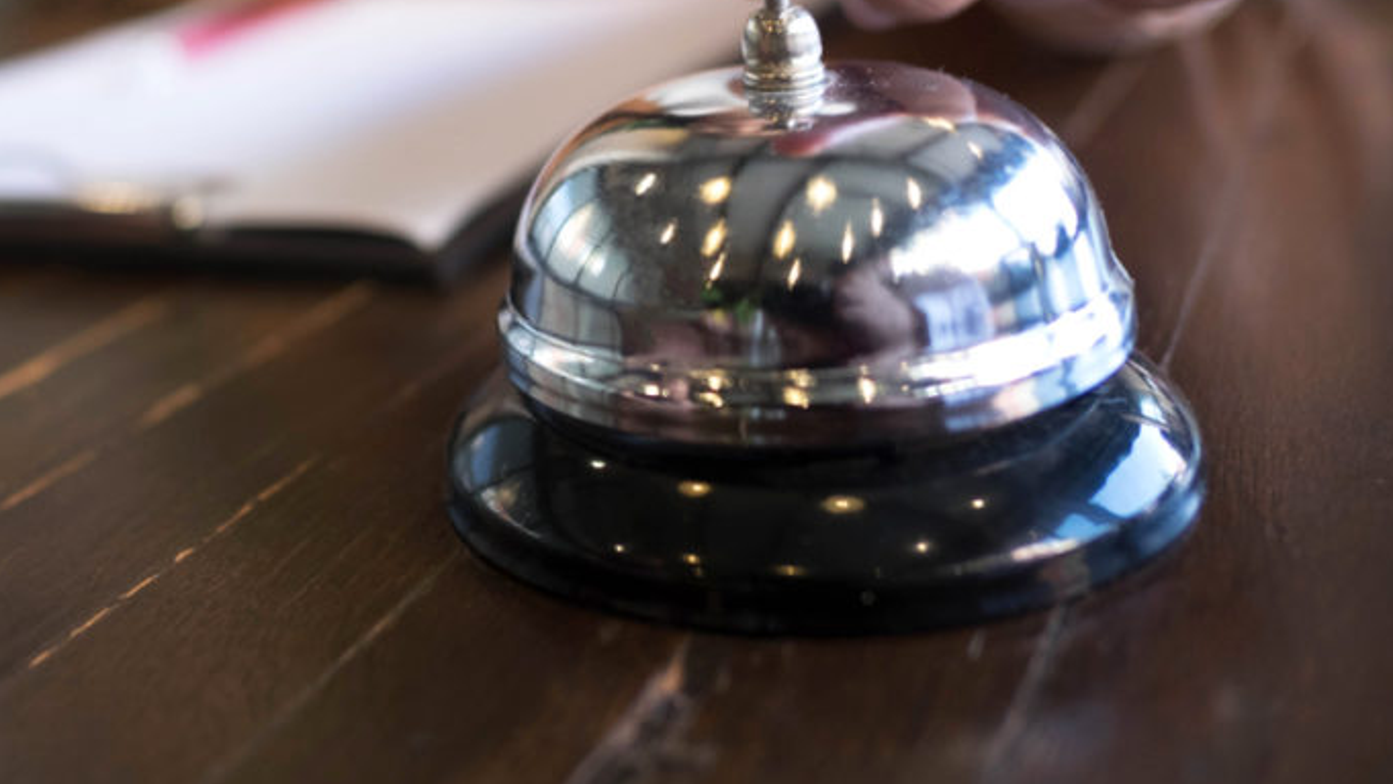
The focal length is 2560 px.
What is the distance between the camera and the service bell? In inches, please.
~11.3 inches
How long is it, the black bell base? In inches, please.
~3.3 inches
